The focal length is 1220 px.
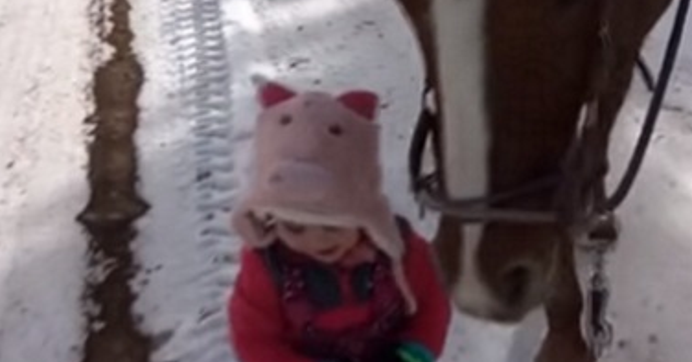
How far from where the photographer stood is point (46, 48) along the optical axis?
19.3 ft

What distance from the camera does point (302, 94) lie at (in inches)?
85.8

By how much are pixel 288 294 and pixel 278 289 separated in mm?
19

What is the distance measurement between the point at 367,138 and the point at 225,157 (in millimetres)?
2400

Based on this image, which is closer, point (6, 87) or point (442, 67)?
point (442, 67)

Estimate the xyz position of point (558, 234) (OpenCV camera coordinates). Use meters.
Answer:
(0.38, 0.09, 2.15)

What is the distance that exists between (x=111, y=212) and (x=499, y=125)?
7.95ft

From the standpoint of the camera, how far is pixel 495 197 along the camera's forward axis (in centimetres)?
205

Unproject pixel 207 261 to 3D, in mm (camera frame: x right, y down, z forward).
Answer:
(-426, 249, 3781)

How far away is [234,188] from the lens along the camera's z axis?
13.9 feet

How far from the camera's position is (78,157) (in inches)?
183

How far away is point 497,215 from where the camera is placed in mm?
2040

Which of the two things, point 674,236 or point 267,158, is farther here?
point 674,236

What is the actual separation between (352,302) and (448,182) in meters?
0.30

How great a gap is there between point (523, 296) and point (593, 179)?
0.83 ft

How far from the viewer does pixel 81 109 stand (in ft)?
16.8

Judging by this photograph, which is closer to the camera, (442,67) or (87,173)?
(442,67)

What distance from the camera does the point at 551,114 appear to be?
81.0 inches

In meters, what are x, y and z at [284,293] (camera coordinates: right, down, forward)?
(-0.11, 0.20, 2.19)

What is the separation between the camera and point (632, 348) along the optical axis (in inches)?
126

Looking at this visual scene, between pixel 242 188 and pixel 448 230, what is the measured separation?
2.13m

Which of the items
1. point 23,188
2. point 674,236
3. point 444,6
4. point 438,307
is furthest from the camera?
point 23,188

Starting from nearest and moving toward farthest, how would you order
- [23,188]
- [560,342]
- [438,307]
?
[438,307]
[560,342]
[23,188]
